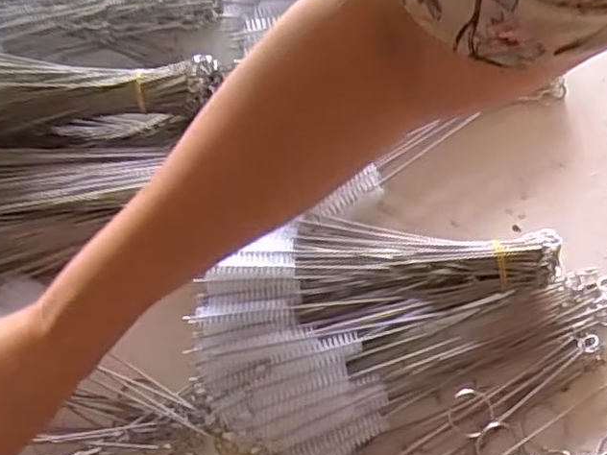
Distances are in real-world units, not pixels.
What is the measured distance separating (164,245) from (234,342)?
73mm

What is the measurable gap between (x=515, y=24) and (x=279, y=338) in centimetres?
19.2

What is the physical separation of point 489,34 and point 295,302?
17.6 centimetres

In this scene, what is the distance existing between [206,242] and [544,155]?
0.760ft

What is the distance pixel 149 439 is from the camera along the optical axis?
0.371 metres

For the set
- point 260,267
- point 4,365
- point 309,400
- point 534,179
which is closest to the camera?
point 4,365

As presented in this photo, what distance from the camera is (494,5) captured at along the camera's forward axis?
0.256 m

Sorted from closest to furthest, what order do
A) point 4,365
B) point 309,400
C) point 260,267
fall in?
point 4,365 → point 309,400 → point 260,267

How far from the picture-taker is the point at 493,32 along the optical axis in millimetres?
268

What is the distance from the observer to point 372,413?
0.340 m

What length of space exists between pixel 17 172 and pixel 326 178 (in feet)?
0.691

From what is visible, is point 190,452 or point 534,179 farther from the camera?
point 534,179

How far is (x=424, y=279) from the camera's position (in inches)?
13.98

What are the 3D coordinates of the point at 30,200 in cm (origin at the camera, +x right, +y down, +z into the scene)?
(-16.3, -1.5, 41.0)

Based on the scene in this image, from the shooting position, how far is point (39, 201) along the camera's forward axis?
408 mm

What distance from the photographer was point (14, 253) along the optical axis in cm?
41.6

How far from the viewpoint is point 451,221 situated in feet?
1.339

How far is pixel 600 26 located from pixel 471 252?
5.43 inches

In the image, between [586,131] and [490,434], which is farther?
[586,131]

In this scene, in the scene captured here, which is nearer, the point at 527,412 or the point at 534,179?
the point at 527,412

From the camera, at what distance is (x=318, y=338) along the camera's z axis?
0.341 metres

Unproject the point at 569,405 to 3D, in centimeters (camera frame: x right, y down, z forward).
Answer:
(14.6, 9.8, 33.4)

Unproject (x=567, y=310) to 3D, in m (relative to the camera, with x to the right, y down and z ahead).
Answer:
(0.152, 0.048, 0.355)
